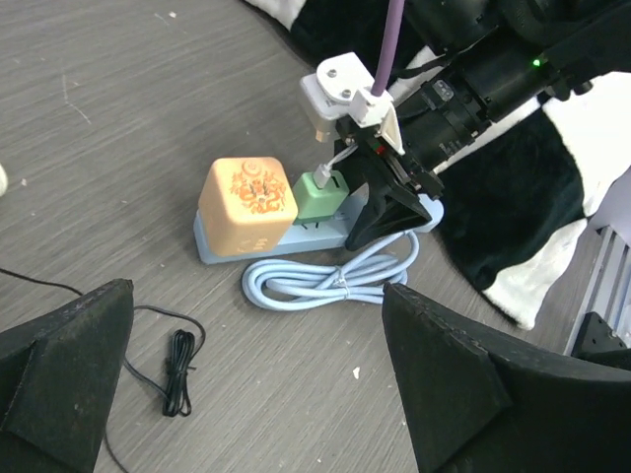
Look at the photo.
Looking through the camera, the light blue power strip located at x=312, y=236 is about 0.374 m away.
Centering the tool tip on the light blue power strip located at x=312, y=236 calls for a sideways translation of 0.045 m to the right.
